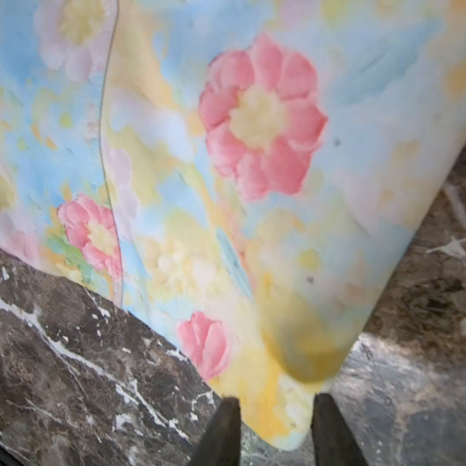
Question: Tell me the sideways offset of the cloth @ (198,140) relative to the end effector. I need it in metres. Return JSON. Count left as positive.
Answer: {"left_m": 0.029}

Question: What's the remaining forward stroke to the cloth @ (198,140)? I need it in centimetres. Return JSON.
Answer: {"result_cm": 5.8}

